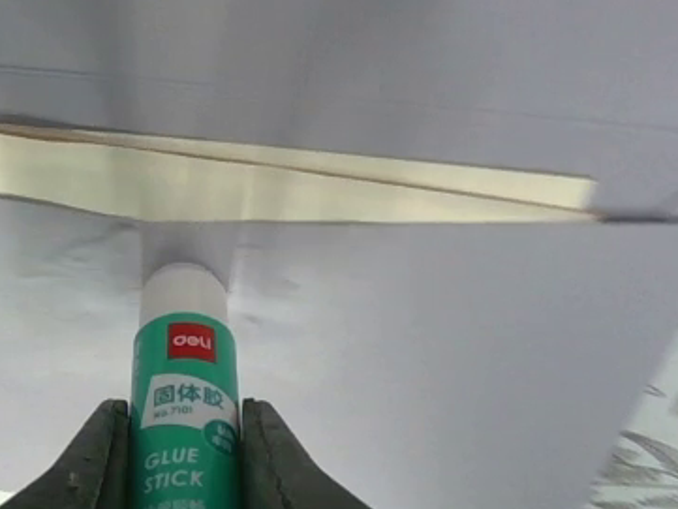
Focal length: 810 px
Prompt: As seen in the photo, which lies farther from the camera: the spot at pixel (417, 462) or the spot at pixel (124, 145)?
A: the spot at pixel (417, 462)
B: the spot at pixel (124, 145)
Response: A

Prompt: What's the 3D distance the spot at pixel (107, 216) to the spot at pixel (417, 462)?
A: 0.10 m
B: 0.15 m
C: 0.25 m
Response: A

Prompt: Report the depth value at the spot at pixel (297, 416).
A: 0.12 m
B: 0.04 m
C: 0.19 m
D: 0.07 m
Response: C

Prompt: What's the distance from my viewpoint to the spot at pixel (70, 265)?
A: 0.16 m
B: 0.27 m
Response: A

Prompt: Estimate the distance between the camera and the spot at pixel (107, 216).
A: 0.32 m
B: 0.11 m
C: 0.22 m
D: 0.15 m
Response: D

